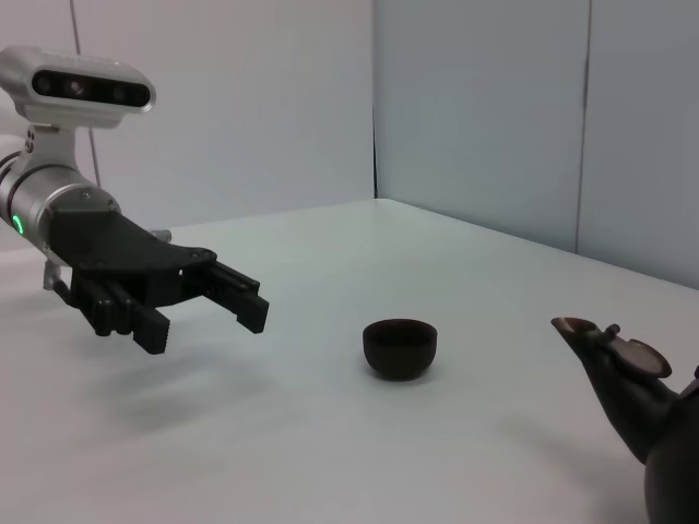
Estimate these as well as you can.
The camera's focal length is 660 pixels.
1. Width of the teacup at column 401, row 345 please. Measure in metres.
0.049 metres
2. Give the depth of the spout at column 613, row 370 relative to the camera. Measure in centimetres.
29.1 centimetres
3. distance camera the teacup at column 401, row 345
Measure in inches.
18.3 inches
